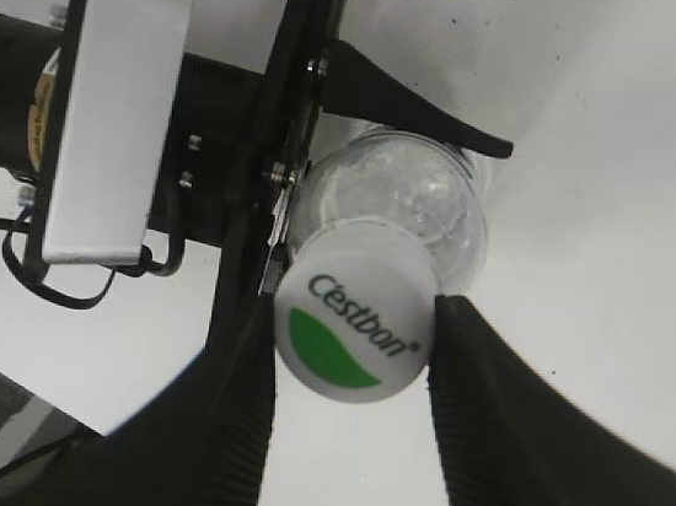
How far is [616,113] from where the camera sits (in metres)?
0.252

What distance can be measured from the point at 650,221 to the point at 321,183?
16.7 cm

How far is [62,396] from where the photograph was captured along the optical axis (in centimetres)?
35.1

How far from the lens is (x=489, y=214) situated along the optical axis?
0.905 feet

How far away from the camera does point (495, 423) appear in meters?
0.077

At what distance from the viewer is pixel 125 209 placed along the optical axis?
0.473 feet

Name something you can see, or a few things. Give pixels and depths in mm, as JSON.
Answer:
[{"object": "cap", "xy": [355, 326], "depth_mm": 113}]

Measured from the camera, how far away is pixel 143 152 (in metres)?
0.140

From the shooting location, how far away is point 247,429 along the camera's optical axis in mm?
97

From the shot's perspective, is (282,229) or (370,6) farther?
(370,6)

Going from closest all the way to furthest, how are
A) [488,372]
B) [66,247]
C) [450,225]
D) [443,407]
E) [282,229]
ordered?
[488,372], [443,407], [66,247], [450,225], [282,229]

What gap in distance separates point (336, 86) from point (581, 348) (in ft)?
0.576

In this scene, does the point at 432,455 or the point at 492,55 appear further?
the point at 432,455

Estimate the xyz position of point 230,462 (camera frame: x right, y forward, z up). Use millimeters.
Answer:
(-15, 85, -28)

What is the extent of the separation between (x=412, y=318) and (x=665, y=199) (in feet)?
0.649

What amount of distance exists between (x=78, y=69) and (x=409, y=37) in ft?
0.544

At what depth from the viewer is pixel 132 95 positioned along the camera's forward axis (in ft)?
0.447

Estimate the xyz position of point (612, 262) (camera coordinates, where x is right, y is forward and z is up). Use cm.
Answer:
(12.4, 27.0, -0.4)
